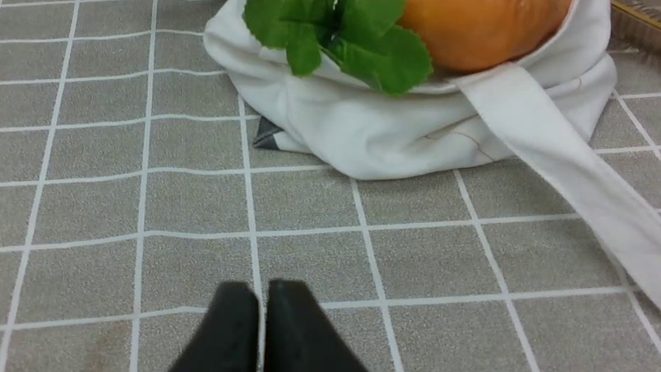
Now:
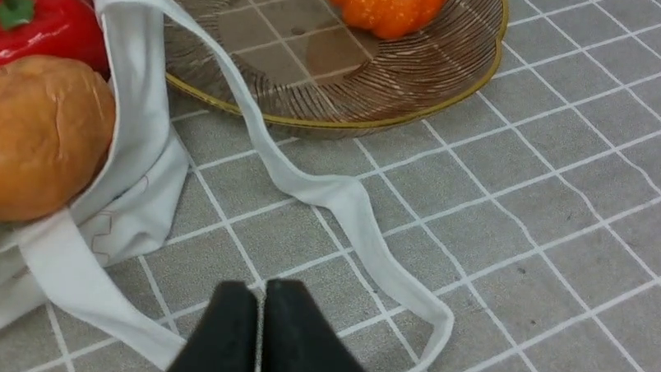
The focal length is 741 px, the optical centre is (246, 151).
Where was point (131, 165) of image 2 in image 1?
[564, 65]
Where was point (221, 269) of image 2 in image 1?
[648, 186]
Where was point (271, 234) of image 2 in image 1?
out of view
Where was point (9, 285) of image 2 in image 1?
[433, 138]
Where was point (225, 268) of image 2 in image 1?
[653, 186]
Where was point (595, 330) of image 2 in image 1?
out of view
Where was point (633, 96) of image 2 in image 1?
out of view
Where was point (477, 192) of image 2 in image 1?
out of view
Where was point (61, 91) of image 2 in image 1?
out of view
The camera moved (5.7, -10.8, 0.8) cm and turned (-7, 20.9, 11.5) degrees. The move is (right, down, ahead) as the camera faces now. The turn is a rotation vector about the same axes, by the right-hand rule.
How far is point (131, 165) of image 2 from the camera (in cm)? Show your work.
Match in image 1: (564, 65)
Lens distortion: small
Corrected for the turn = (564, 65) rotated by (7, -20.9, -11.5) degrees = (251, -51)
Disparity in y = -51 − 165 = -216 px
Pixels from centre = -51 − 151 = -202 px
Depth = (focal length × move down − pixels from centre × move ahead) / disparity = (741 × (-10.8) − (-202) × 0.8) / (-216) = (-8002.8 − (-161.6)) / (-216) = -7841.2 / (-216) = 36.3 cm
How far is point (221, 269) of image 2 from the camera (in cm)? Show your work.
Match in image 1: (648, 186)
Lens distortion: small
Corrected for the turn = (648, 186) rotated by (7, -20.9, -11.5) degrees = (338, 49)
Disparity in y = 49 − 269 = -220 px
Pixels from centre = 49 − 151 = -102 px
Depth = (focal length × move down − pixels from centre × move ahead) / disparity = (741 × (-10.8) − (-102) × 0.8) / (-220) = (-8002.8 − (-81.6)) / (-220) = -7921.2 / (-220) = 36.0 cm
